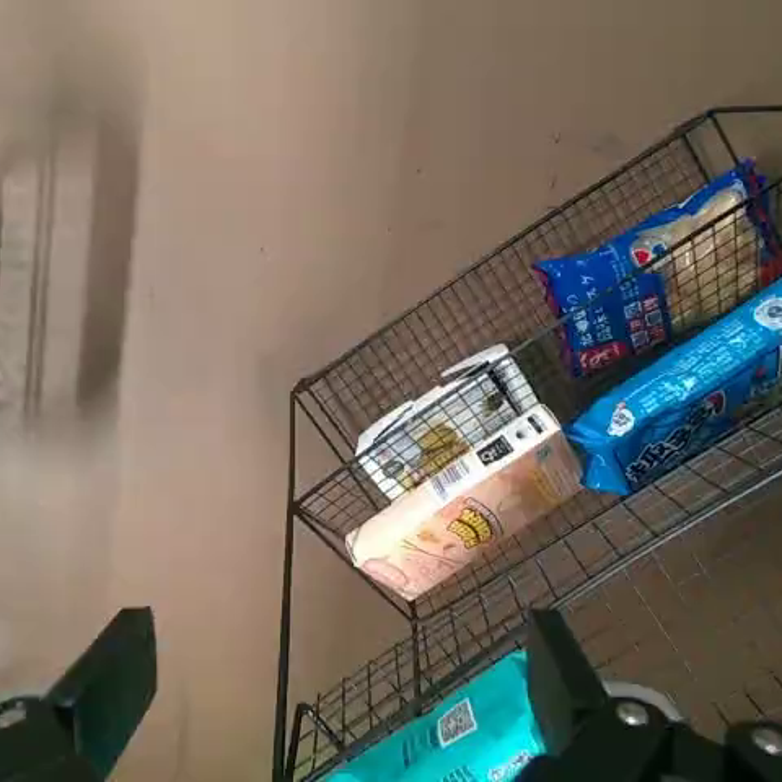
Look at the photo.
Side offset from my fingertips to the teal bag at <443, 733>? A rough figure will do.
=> Right by 3 centimetres
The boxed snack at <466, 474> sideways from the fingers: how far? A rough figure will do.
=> Right by 6 centimetres
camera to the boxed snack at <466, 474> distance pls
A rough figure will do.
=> Approx. 39 centimetres
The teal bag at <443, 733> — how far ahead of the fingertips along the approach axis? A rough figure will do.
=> Approx. 7 centimetres
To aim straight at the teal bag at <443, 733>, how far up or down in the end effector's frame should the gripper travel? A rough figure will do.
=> Down by 8 centimetres
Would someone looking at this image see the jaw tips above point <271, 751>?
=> Yes
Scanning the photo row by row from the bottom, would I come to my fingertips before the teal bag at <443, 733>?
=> No
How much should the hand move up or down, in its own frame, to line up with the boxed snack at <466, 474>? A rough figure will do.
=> Down by 2 centimetres
